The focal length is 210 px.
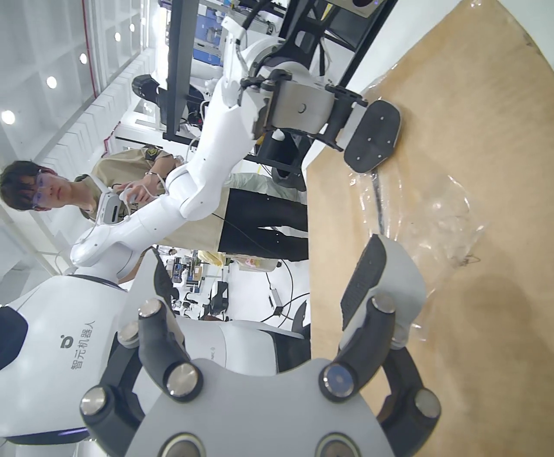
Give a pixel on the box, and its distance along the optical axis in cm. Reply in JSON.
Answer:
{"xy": [476, 174], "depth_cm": 12.1}

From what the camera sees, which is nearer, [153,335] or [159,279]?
[153,335]

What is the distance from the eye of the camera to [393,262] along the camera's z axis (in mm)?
78

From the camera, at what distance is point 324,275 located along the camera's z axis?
0.25m

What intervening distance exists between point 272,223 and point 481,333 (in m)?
0.89

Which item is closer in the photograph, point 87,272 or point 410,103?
point 410,103

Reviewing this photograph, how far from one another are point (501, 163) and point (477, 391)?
4.92 inches

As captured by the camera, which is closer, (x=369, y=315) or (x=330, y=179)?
(x=369, y=315)

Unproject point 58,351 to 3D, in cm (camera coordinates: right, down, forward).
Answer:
(-34.7, 19.9, 30.1)

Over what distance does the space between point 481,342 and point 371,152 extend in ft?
0.51

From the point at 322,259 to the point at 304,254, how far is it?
0.88 meters

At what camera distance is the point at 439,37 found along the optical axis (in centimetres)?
14.4

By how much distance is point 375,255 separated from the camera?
0.281 feet

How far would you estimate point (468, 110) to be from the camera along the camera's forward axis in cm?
12.6

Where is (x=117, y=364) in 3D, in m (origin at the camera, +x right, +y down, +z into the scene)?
(-0.053, 0.046, 0.065)

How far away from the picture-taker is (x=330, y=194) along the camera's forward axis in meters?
0.26

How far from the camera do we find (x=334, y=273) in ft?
0.76

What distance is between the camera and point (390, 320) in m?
0.07
